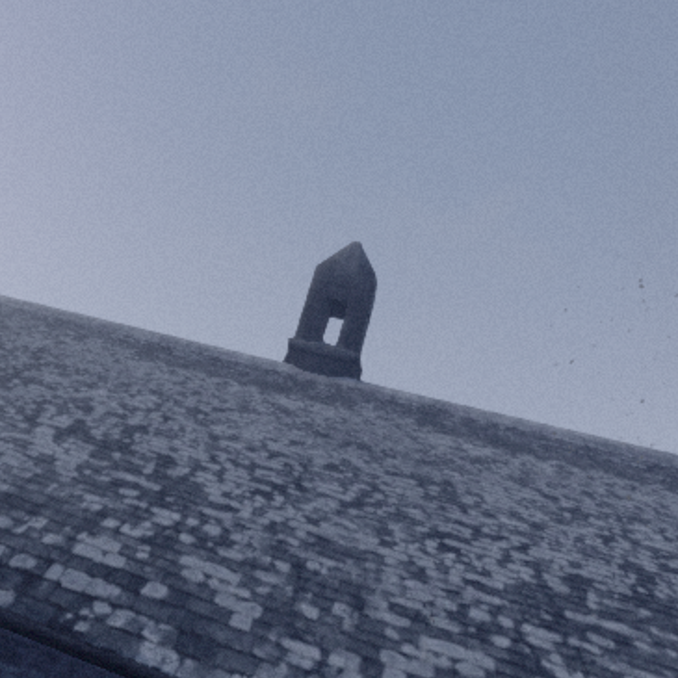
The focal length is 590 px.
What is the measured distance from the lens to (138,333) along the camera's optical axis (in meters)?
15.5

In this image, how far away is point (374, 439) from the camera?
510 inches

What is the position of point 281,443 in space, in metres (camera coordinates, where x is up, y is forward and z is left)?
(-2.15, 12.00, 1.23)

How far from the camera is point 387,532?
9.98 metres

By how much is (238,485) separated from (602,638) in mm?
5790

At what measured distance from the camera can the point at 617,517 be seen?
11698 millimetres

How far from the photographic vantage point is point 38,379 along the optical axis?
1235 cm

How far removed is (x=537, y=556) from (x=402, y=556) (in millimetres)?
2307

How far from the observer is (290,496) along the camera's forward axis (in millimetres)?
10344

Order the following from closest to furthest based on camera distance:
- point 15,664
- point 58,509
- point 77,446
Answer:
point 15,664 → point 58,509 → point 77,446

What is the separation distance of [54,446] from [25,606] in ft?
12.1

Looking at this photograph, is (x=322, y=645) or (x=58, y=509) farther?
(x=58, y=509)

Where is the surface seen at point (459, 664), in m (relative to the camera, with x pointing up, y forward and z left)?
(-4.12, 7.71, -1.46)

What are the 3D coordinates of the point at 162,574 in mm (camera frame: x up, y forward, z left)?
(-3314, 7973, 2486)

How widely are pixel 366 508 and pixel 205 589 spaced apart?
350 cm

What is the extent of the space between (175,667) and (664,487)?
1059 centimetres

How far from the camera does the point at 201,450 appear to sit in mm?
11110

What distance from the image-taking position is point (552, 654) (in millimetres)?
8185

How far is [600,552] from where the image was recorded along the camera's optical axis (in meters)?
10.5

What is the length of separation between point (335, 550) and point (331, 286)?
8219 millimetres

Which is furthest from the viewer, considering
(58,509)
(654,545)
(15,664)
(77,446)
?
(654,545)

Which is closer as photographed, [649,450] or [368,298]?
[649,450]
